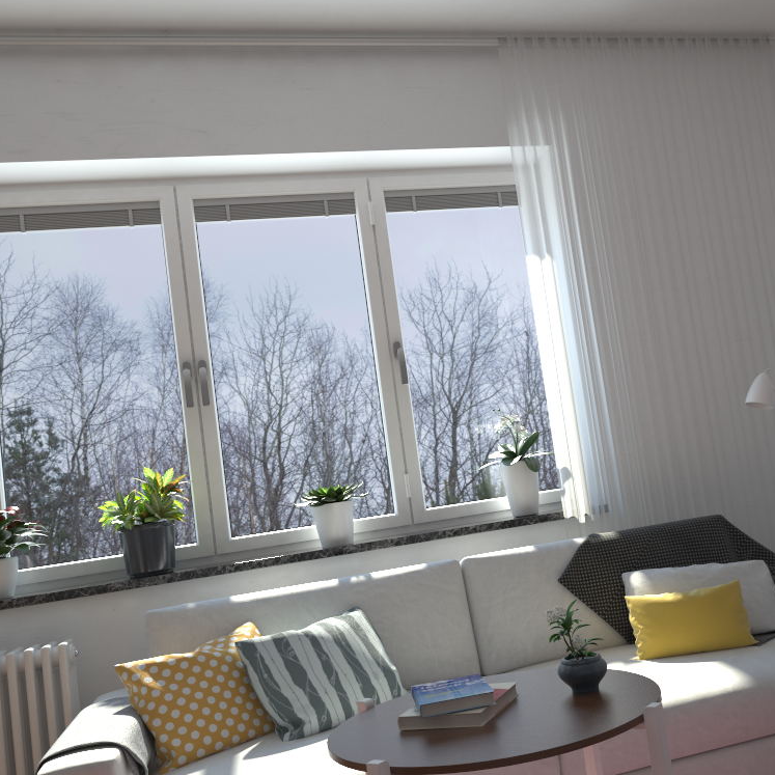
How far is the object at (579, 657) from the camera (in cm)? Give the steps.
Endpoints: (569, 603), (592, 692)
Physical size ≈ 17.5 cm
Size in the image = √((592 - 569)² + (692 - 603)²) = 92 px
Focal length ≈ 920 px
Distance from the camera = focal length · physical size / size in the image = 920 · 17.5 / 92 = 175.0 cm
